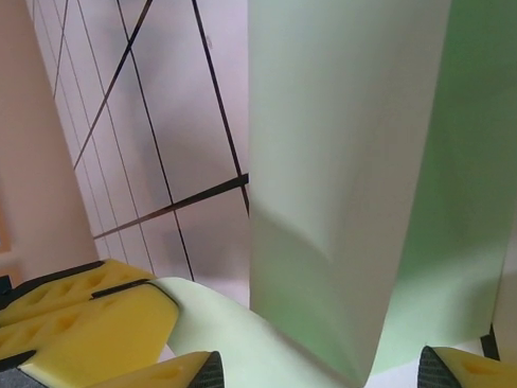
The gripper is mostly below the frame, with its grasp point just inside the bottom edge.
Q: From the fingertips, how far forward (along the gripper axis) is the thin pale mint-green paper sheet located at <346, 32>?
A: approximately 4.7 centimeters
